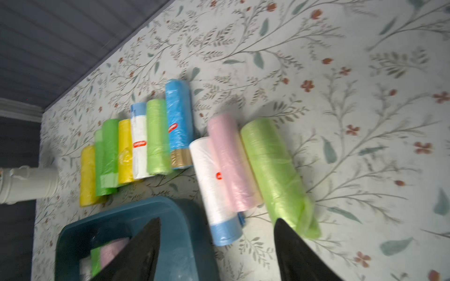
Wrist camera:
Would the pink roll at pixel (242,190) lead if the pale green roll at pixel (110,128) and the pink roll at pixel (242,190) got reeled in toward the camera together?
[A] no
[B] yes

B

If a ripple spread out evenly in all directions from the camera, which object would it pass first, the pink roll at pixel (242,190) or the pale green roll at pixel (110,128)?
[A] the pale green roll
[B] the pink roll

B

